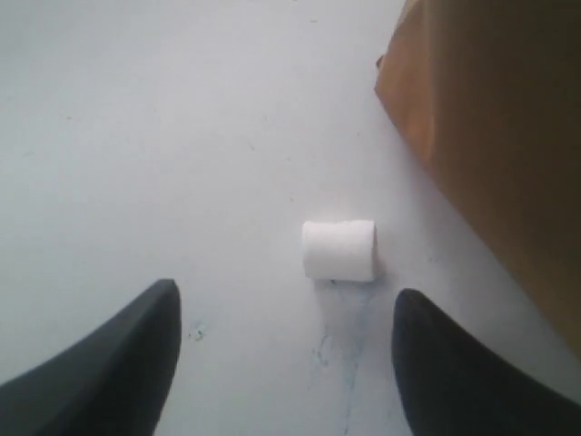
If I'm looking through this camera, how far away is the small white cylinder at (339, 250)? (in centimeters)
About 15.4 cm
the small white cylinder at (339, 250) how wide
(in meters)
About 0.025 m
